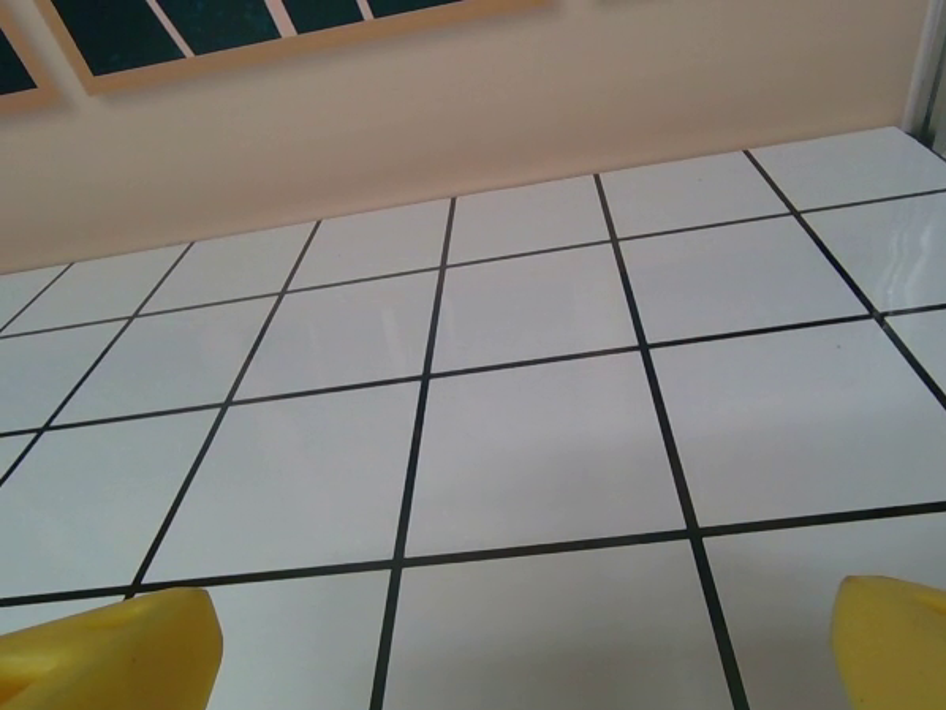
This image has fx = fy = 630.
In the photo, the tile at pixel <540, 454> is found to the right of the gripper.
To be level with the tile at pixel <540, 454>, the gripper must still advance 13.7cm.
